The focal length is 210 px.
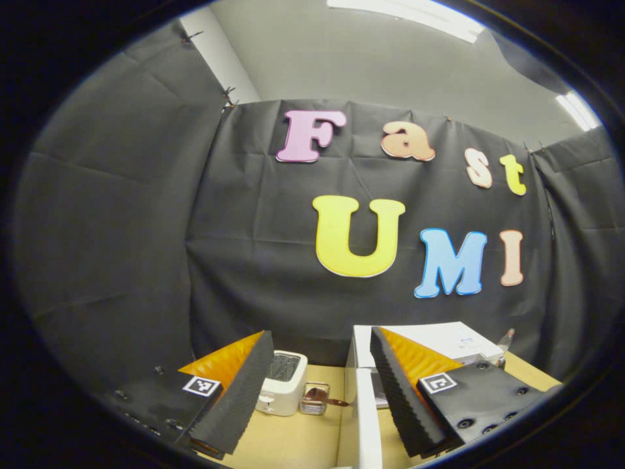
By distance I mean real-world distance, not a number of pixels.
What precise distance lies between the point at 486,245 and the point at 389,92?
2106mm

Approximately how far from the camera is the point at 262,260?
0.753 m

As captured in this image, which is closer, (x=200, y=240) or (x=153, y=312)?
(x=153, y=312)

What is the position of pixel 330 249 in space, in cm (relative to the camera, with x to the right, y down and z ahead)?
(6.5, 6.1, 75.4)

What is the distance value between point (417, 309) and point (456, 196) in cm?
58.4

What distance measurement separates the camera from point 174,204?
2.190 feet

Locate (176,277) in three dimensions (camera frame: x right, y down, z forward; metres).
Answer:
(-0.533, 0.185, 0.672)

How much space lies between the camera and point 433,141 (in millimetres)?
810

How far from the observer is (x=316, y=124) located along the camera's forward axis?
35.05 inches

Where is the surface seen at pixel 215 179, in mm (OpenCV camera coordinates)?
(-429, -275, 819)

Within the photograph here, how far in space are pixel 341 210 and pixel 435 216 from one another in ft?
1.309

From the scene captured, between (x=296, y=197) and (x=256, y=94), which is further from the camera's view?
(x=256, y=94)

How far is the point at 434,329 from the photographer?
55.2cm

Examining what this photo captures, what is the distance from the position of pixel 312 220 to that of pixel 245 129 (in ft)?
2.087

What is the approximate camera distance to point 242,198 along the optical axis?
31.85 inches

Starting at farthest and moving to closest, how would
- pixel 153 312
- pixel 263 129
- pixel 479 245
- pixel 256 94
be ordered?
pixel 256 94 → pixel 263 129 → pixel 479 245 → pixel 153 312

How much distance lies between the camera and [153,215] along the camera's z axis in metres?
0.571

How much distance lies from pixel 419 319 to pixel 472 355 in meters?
0.359

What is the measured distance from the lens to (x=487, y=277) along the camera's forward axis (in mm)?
690

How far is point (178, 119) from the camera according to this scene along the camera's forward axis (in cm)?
58.7

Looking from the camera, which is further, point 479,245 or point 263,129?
point 263,129

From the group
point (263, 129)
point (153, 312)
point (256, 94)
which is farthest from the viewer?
point (256, 94)

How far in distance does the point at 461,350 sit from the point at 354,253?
53.7 cm
